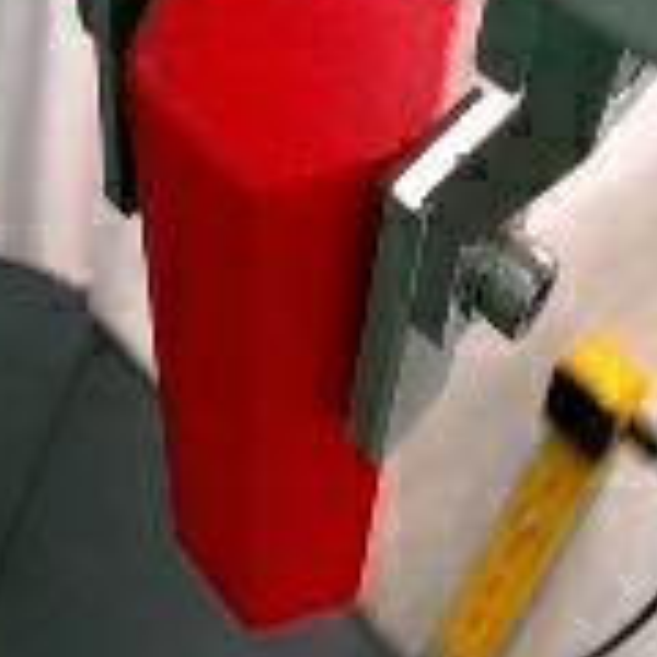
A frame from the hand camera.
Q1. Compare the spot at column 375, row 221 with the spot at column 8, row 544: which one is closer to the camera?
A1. The spot at column 375, row 221 is the nearer one.

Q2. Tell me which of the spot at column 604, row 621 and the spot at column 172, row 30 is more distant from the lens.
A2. Probably the spot at column 604, row 621.

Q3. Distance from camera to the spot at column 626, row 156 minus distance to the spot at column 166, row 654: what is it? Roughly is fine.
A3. Roughly 4 inches farther from the camera.

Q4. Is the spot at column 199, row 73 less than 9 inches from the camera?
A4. Yes

